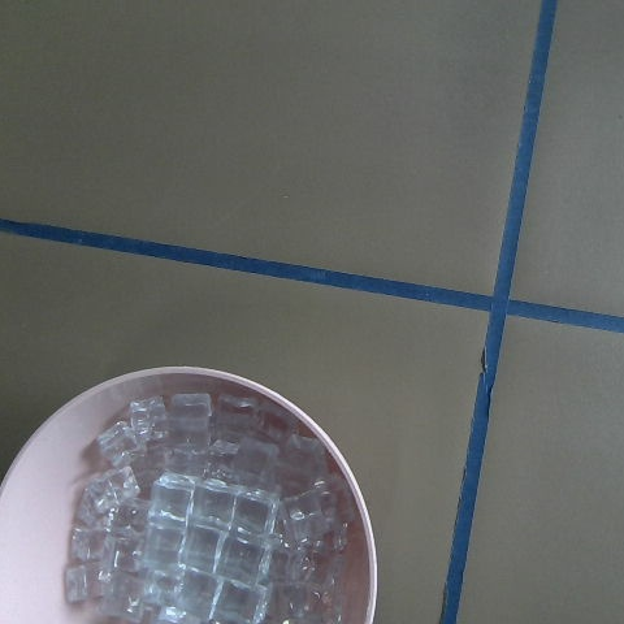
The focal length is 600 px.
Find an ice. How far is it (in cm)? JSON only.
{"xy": [121, 445], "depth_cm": 34.9}
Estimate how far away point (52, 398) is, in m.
0.41
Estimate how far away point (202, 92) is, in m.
0.42
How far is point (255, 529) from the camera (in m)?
0.34
